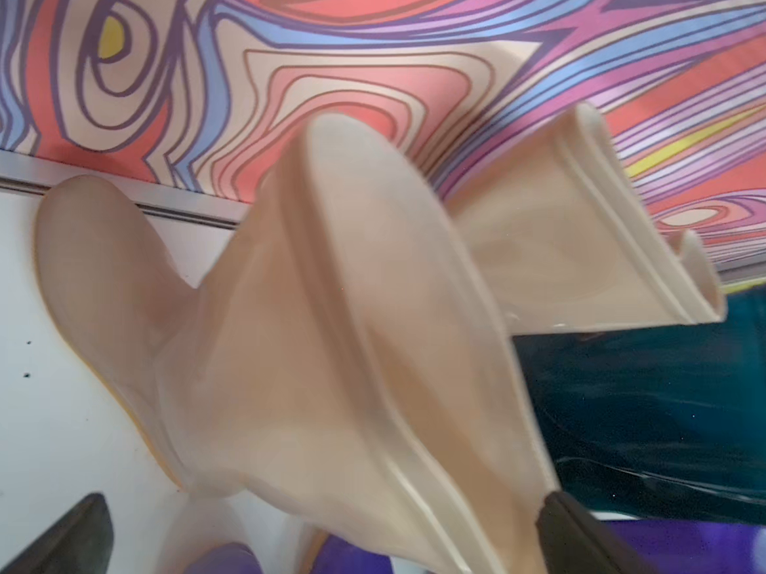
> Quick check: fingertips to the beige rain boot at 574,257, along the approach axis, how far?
About 7 in
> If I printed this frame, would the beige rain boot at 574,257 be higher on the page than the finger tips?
Yes
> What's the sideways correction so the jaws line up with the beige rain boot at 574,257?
Right: 6 in
